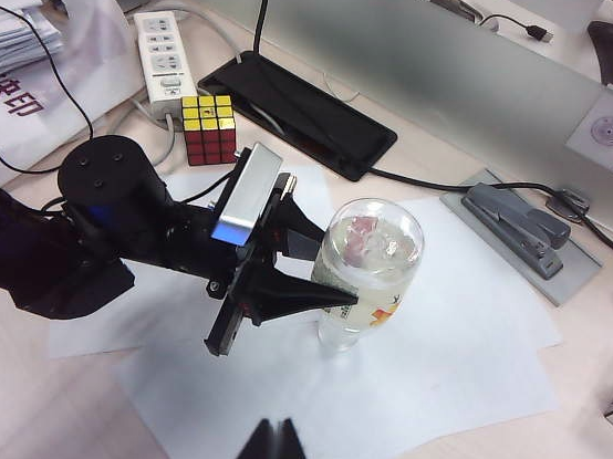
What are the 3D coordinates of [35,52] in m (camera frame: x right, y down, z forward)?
(-0.323, -0.212, 0.615)

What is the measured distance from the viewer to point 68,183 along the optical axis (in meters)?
0.35

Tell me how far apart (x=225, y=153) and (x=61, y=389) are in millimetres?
301

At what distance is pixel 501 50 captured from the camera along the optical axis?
55.4cm

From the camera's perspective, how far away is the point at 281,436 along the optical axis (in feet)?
1.45

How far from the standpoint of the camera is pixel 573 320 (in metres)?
0.54

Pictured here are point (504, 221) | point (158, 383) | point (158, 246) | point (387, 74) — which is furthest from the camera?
point (387, 74)

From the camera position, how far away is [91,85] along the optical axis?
1.973 feet

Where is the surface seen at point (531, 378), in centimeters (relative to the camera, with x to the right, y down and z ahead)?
(22.4, 14.9, 49.7)

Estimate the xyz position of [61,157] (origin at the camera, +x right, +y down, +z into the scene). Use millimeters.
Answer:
(-281, -83, 590)

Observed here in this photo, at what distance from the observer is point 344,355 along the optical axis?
1.612 feet

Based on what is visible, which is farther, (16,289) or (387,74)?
(387,74)

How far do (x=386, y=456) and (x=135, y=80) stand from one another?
0.52 meters

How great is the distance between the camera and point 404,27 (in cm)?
61.1

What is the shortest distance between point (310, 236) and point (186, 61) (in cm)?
36.5

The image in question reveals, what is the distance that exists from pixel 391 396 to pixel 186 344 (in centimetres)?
20.0

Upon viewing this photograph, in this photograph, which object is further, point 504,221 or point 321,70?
point 321,70

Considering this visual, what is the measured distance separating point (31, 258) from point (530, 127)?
1.748 ft

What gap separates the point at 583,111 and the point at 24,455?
0.63 m

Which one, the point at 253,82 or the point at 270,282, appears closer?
the point at 270,282

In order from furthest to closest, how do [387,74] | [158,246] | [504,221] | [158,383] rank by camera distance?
[387,74], [504,221], [158,383], [158,246]

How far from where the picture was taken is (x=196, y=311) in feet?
1.65

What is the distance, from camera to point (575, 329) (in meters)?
0.54
